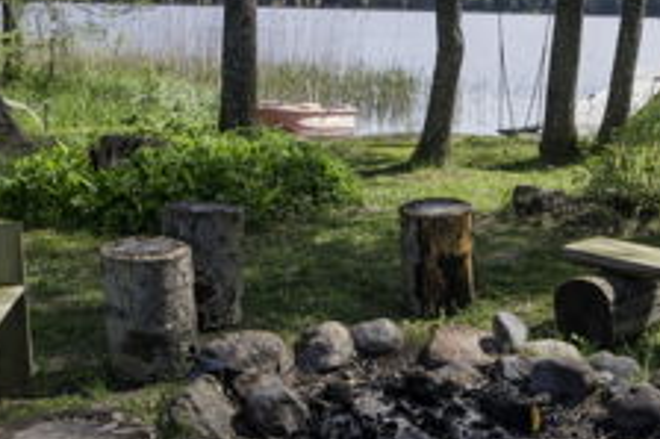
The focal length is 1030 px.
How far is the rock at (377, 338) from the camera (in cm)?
543.8
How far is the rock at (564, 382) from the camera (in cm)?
483.2
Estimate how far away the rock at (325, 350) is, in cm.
518.4
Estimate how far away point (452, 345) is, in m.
5.164
